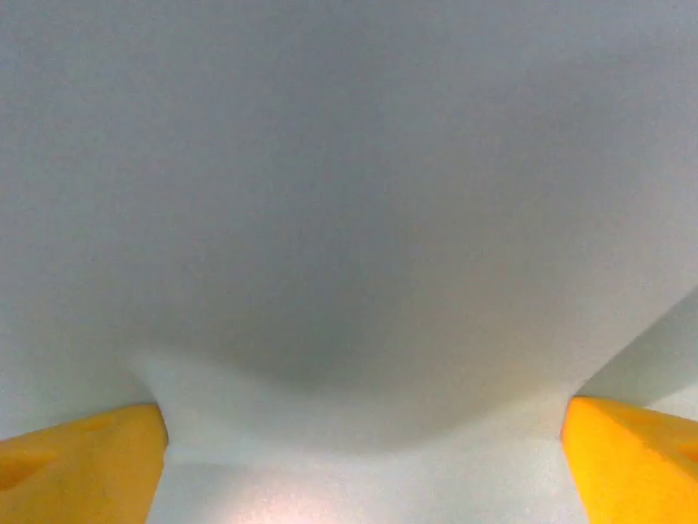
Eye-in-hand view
From the viewpoint of this photo, the sheet at (349,218) is 7.2 centimeters away.
Of the spot at pixel (519,43) and the spot at pixel (563,346), the camera is closer to the spot at pixel (519,43).
The image puts the spot at pixel (116,94) at a depth of 6.4 centimeters.
The spot at pixel (255,234) appears at a camera distance of 7.3 centimeters.
In camera coordinates, the spot at pixel (292,381) has a depth of 8.7 centimeters.
The distance separating the sheet at (349,218) and the spot at pixel (255,234) is roughly 1.6 centimeters.
